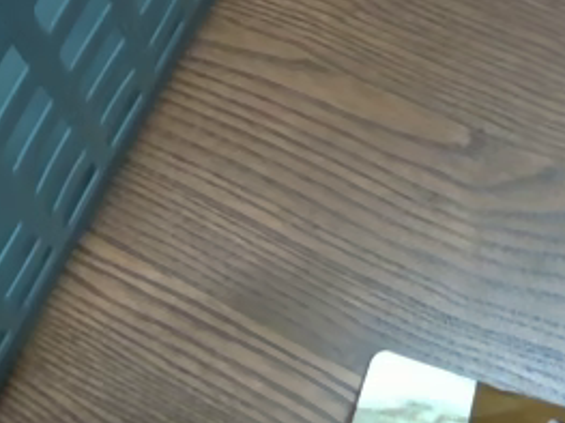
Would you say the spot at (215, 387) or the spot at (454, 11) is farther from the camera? The spot at (454, 11)
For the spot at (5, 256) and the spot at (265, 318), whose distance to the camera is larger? The spot at (265, 318)
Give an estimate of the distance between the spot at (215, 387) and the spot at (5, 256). 108 millimetres
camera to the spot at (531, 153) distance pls 319 millimetres
